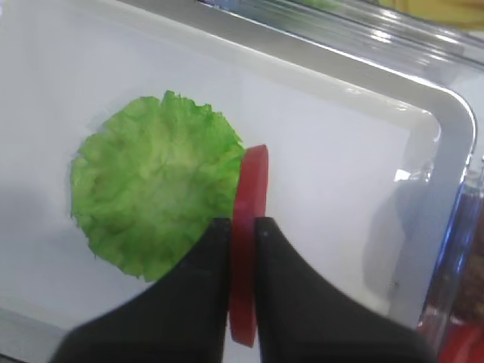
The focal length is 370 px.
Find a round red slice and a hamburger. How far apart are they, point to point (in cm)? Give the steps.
Round red slice: pixel (251, 181), depth ~ 12.5 cm
Hamburger: pixel (155, 192), depth ~ 23.9 cm
Difference in the image plane ~ 6.1 cm
Depth difference = 23.9 - 12.5 = 11.4 cm
Distance = sqrt(difference in the image plane**2 + depth difference**2) = sqrt(6.1**2 + 11.4**2) = 12.9 cm
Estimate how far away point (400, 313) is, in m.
0.26
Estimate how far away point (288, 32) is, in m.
0.25
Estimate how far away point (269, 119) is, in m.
0.27
